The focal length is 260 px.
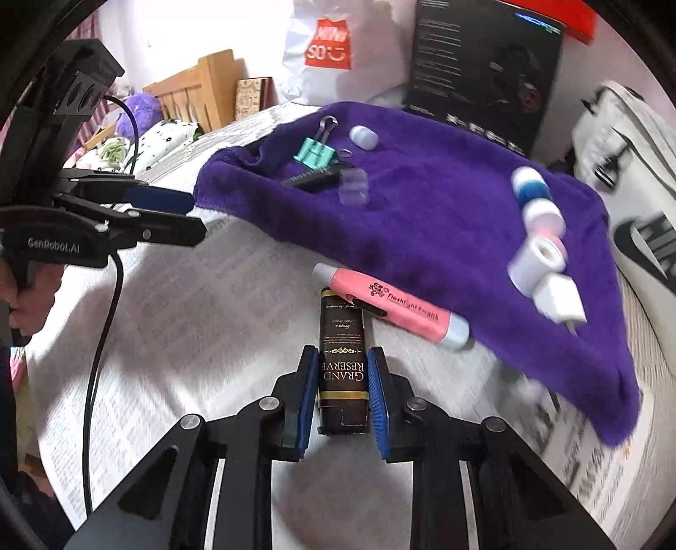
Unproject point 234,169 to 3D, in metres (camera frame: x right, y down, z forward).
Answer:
(-0.084, -0.091, 0.173)

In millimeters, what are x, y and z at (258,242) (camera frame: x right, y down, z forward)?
(-61, -32, 178)

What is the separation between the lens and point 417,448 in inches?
2.57

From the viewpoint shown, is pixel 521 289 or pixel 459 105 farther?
pixel 459 105

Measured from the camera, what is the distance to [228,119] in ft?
2.27

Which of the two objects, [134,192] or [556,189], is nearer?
[134,192]

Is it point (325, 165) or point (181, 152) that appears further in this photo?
point (181, 152)

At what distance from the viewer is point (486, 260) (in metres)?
0.16

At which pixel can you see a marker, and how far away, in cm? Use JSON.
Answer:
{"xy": [393, 307], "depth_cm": 12.6}

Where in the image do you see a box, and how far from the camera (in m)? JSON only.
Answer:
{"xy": [342, 343], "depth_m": 0.121}

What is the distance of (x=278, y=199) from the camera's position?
0.16 meters

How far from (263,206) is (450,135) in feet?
0.70

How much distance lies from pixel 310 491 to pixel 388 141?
1.033ft

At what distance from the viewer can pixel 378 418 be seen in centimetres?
8.2

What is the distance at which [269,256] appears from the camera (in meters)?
0.17

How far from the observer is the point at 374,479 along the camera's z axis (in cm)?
9.3

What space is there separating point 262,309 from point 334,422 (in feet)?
0.26

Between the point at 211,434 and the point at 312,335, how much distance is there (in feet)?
0.26

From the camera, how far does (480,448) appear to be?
0.06 meters
